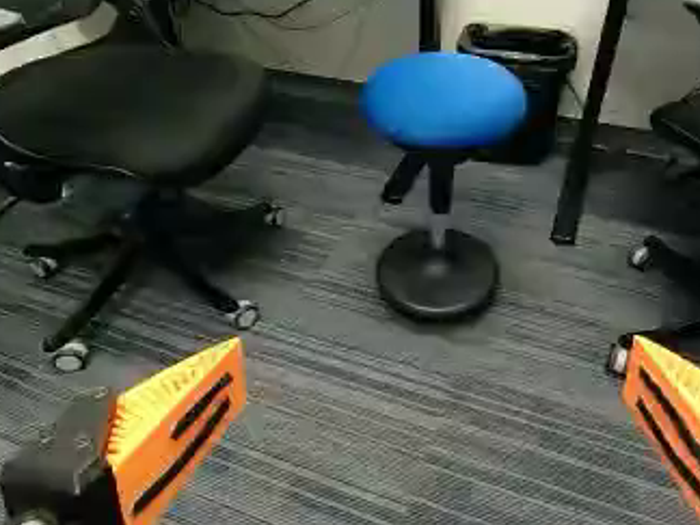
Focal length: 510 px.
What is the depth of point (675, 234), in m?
1.516
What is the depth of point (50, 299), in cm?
130.9
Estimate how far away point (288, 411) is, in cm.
108.7
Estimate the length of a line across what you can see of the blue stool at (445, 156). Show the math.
True span ~ 58.5 cm
Endpoints: (445, 55), (445, 320)
Apparent span = 320 - 55 = 265 px
